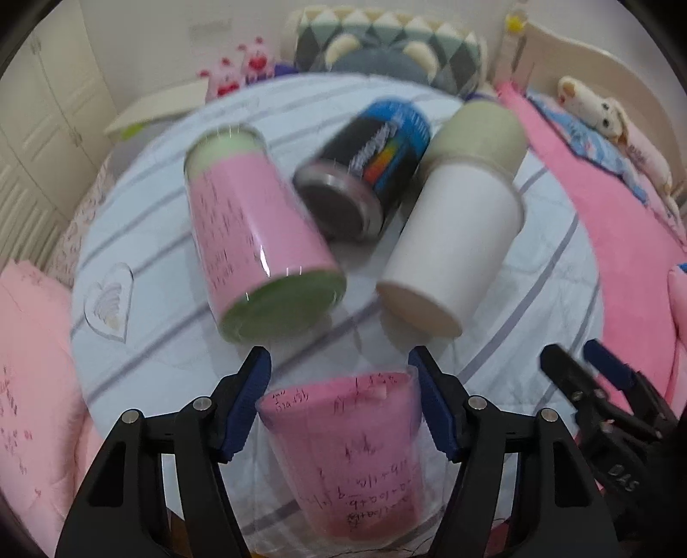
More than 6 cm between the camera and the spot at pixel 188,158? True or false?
True
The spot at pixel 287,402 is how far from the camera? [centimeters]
8.1 cm
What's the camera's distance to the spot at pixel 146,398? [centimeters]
12.4 cm
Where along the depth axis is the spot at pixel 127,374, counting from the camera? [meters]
0.130 m
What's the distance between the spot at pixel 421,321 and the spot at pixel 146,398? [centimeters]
17.7 cm
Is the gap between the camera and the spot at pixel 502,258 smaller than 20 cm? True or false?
True
